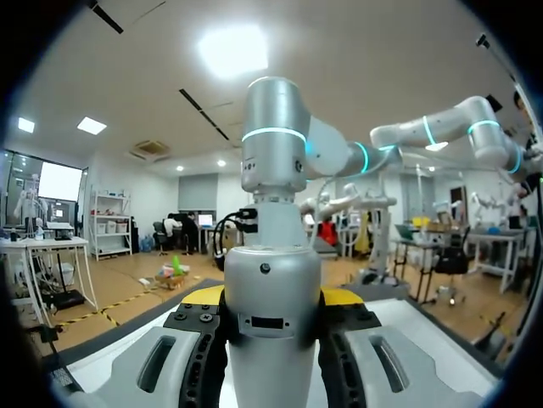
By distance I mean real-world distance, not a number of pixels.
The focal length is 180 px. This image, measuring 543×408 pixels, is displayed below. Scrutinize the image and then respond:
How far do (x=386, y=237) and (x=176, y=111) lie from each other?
3.416 metres

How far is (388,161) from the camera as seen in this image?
45.5 centimetres

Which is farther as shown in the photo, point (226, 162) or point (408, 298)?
point (226, 162)

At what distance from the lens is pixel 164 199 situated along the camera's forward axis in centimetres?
473.8

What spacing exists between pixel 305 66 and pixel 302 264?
2209 millimetres

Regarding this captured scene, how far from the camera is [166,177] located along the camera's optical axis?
4.815 meters

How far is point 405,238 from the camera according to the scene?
5.944 ft

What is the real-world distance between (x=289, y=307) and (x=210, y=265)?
3801 millimetres

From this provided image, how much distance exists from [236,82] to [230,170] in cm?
322.6

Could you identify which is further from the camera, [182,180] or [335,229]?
[182,180]

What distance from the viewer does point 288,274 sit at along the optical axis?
0.072 m

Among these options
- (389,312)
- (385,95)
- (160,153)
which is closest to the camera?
(389,312)

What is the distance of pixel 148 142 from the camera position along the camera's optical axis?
9.663 feet

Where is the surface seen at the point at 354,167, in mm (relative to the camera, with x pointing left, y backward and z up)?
(-189, -397, 105)

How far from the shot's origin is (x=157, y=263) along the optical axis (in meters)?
3.133

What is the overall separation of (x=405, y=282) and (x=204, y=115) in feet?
11.663

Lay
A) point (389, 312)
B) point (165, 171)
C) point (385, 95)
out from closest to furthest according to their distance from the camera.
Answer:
point (389, 312) < point (385, 95) < point (165, 171)

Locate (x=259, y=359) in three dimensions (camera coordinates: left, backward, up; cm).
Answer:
(0.8, -6.5, -7.2)

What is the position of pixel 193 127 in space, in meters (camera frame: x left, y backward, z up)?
(1.499, -2.770, 1.493)

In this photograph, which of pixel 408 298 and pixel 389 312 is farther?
pixel 408 298

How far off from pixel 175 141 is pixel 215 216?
2350mm

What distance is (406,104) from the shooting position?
5.877 ft

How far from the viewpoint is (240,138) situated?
3412 millimetres
